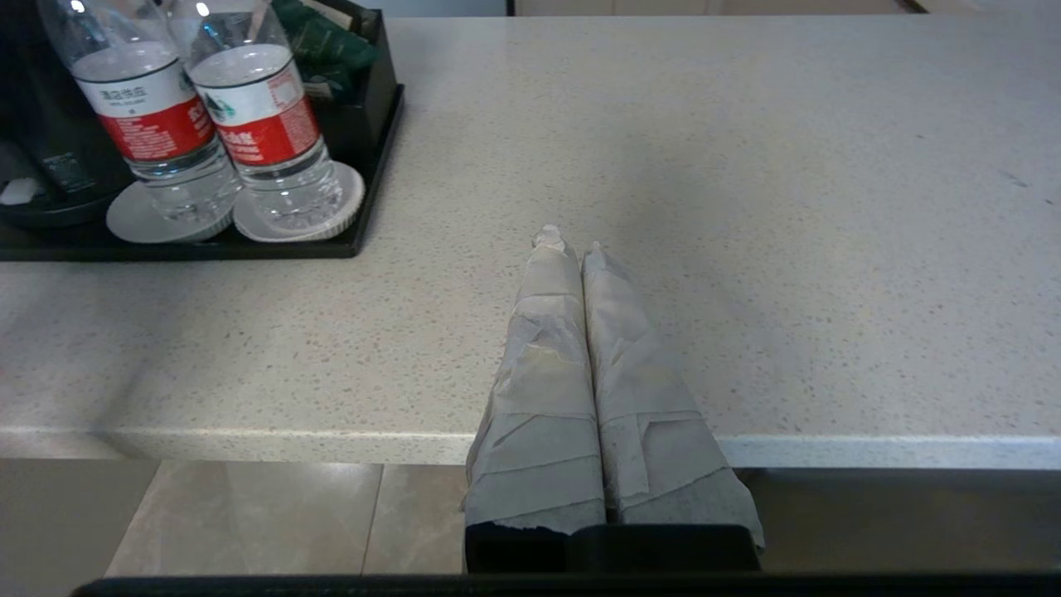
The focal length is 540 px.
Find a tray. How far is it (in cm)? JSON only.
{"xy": [79, 243], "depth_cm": 37.2}
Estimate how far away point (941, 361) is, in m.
0.304
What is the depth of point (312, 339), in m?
0.310
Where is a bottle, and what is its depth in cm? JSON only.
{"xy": [230, 38], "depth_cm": 29.9}
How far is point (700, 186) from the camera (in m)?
0.408
